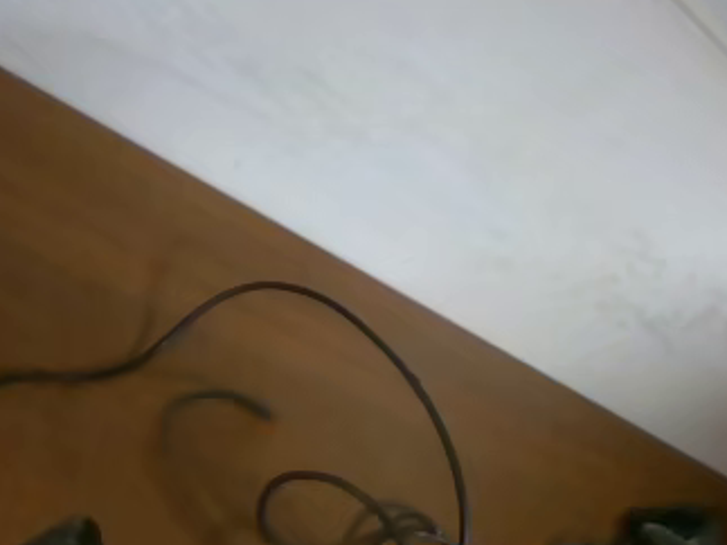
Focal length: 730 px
* **range to the spot at (x=151, y=224):** 0.590 metres
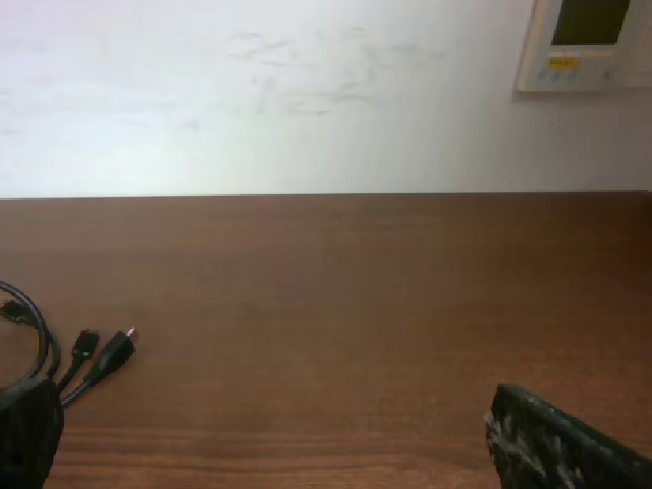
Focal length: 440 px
* **range to the spot at (x=530, y=458):** 0.084 metres
